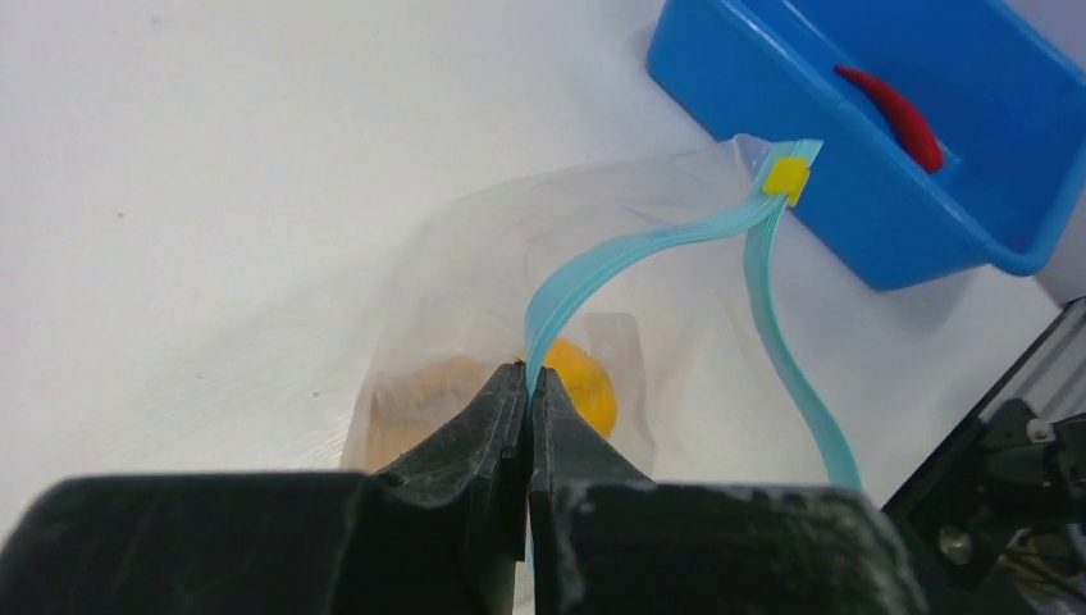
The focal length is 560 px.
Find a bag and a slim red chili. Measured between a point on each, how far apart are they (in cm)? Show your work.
Bag: at (624, 306), depth ≈ 44.3 cm
Slim red chili: at (907, 121), depth ≈ 60.1 cm
Offset in the image plane ≈ 39.0 cm
Depth offset = 60.1 - 44.3 = 15.8 cm
Total distance = √(offset in the image plane² + depth offset²) = √(39.0² + 15.8²) = 42.1 cm
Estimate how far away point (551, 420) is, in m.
0.103
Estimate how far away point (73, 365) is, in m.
0.326
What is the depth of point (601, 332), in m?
0.429
